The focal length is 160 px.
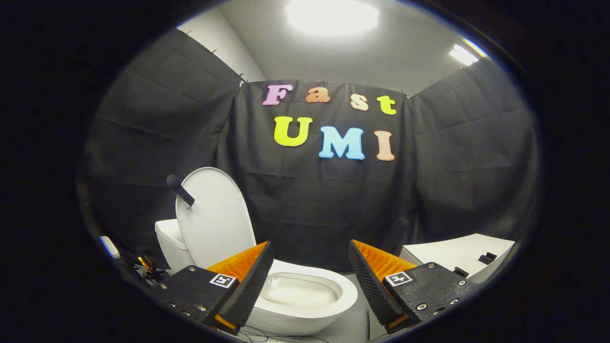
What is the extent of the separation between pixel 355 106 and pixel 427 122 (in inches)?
28.24

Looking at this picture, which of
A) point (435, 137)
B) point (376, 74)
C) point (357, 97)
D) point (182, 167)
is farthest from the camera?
point (376, 74)

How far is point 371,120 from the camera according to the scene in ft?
3.972

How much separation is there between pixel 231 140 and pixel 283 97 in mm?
606

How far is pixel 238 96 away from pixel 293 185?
3.409 ft

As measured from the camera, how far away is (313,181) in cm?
115.9

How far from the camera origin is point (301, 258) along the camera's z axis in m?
1.141

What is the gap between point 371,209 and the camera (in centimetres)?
117.2

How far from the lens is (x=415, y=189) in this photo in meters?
1.137

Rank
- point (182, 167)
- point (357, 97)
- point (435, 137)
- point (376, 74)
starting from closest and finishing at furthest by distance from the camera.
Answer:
point (182, 167) → point (435, 137) → point (357, 97) → point (376, 74)

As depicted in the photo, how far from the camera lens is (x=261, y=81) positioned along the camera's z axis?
115.9 centimetres

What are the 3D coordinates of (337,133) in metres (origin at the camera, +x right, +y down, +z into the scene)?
(0.212, -0.404, 1.189)

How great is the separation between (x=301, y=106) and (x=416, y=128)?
108.6 cm

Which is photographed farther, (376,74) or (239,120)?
(376,74)

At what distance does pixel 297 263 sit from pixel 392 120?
169.1 centimetres

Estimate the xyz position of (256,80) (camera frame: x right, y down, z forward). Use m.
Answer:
(-0.789, -1.611, 1.732)

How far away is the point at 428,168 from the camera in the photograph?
104.6cm

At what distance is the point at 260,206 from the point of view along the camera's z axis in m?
1.121

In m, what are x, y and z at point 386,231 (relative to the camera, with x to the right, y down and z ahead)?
(0.653, 0.533, 1.175)

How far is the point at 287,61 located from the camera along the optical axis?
1668 mm

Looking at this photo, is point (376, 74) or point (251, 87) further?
point (376, 74)

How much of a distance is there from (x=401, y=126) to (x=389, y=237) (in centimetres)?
116.1
